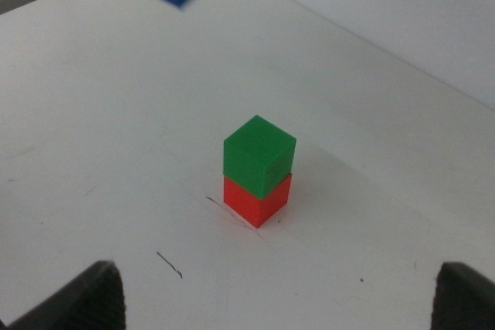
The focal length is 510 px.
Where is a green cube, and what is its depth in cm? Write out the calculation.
Location: (260, 146)
Endpoints: (229, 135), (286, 175)
Span in the image = √((286 − 229)² + (175 − 135)²) = 70 px
Physical span ≈ 7.0 cm
Distance = focal length × physical span ÷ span in the image = 510 × 7.0 ÷ 70 = 51.0 cm
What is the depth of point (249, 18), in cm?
79.3
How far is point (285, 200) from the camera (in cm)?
54.7
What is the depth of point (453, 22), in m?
0.67
